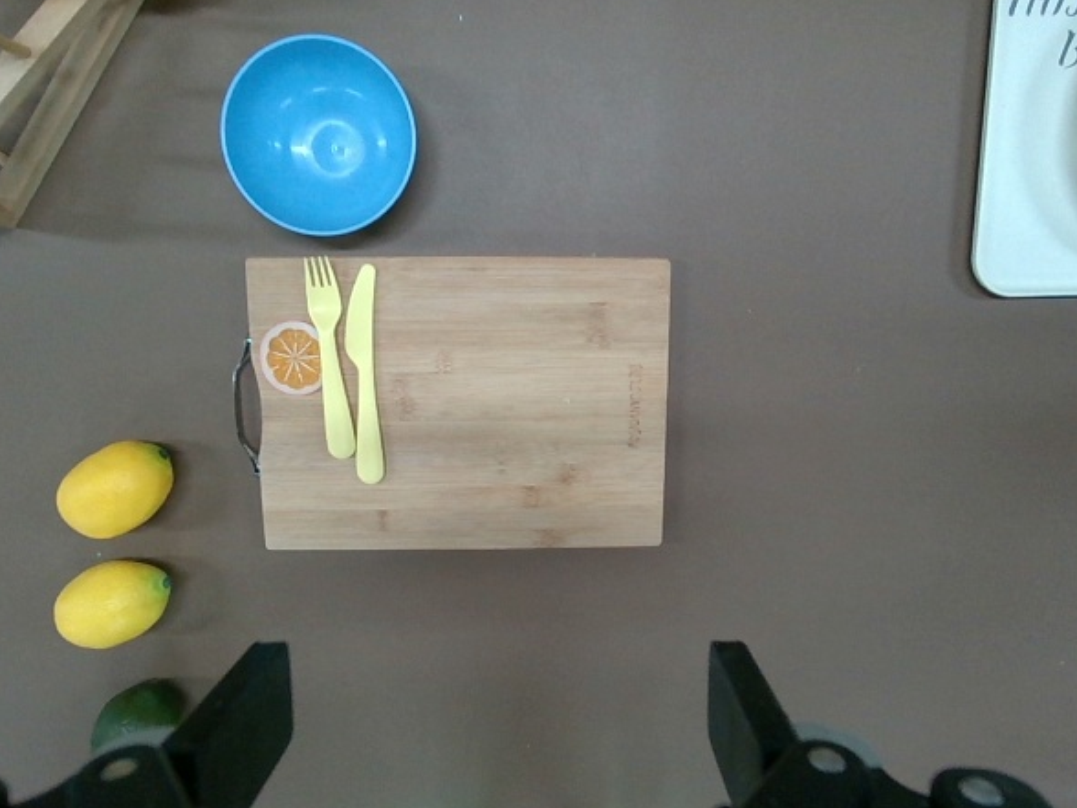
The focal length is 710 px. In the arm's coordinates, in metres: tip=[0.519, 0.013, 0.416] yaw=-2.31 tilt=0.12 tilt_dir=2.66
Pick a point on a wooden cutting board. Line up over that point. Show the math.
Wooden cutting board: at (522, 367)
Spot straight below the gripper: (517, 363)
Error right in the picture ≈ 0.004 m
Error up in the picture ≈ -0.003 m
Picture right, in the arm's axes = (cos(yaw), sin(yaw)) = (cos(-2.31), sin(-2.31)) = (-0.674, -0.739)
Picture up, in the arm's axes = (-sin(yaw), cos(yaw)) = (0.739, -0.674)
Move = error right × picture right + error up × picture up = 0.004 × (-0.674, -0.739) + (-0.003) × (0.739, -0.674) = (-0.005, -0.001) m
Target = tip + move = (0.519, 0.013) + (-0.005, -0.001) = (0.514, 0.012) m
Distance to move = √((-0.005)² + (-0.001)²) = 0.005 m
Already lined up (within 0.02 m)? 0.005 < 0.02, so yes
